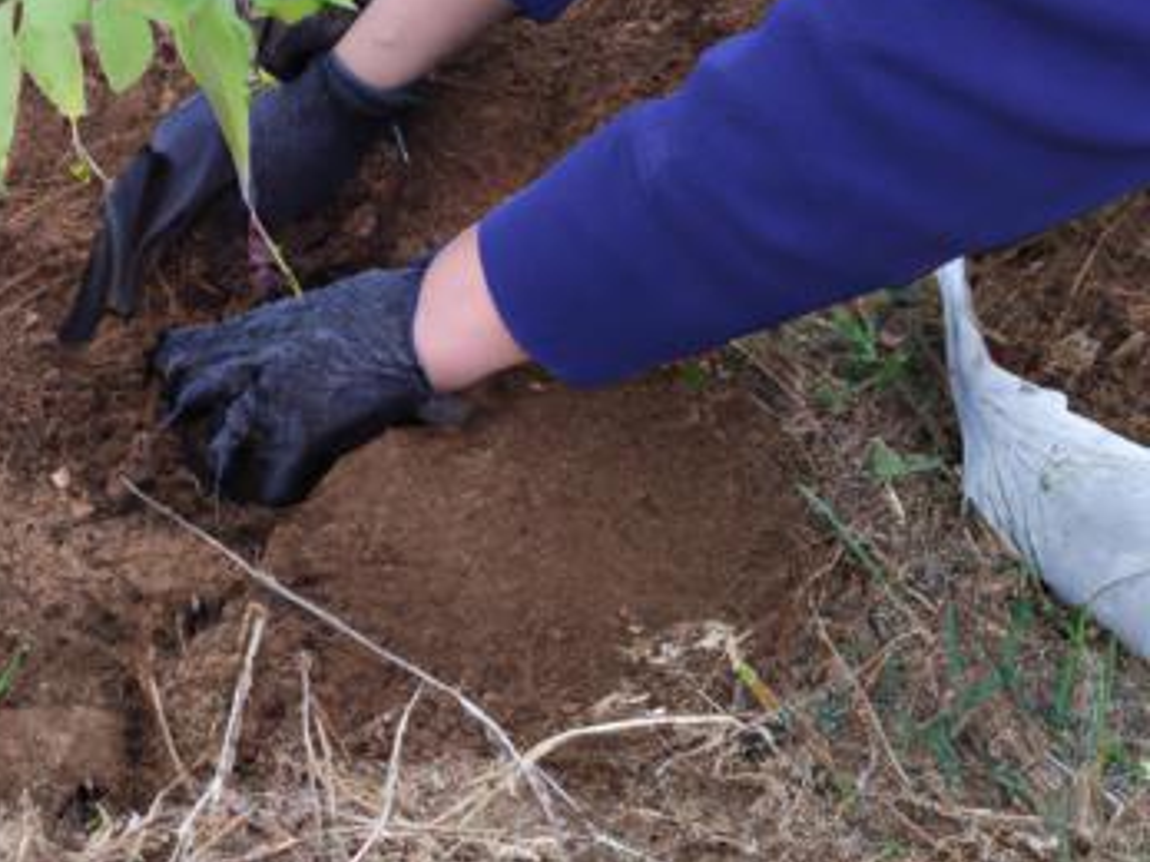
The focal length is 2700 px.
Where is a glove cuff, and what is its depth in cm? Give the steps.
Pixel: (362, 91)
Opposite edges: (316, 67), (412, 111)
Size in the image = √((412 - 316)² + (111 - 67)²) = 106 px
Real size ≈ 5.5 cm
Depth = focal length × real size / size in the image = 2700 × 5.5 / 106 = 140.1 cm
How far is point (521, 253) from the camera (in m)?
1.20
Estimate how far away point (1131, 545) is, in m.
1.22
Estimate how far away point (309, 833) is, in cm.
115.1
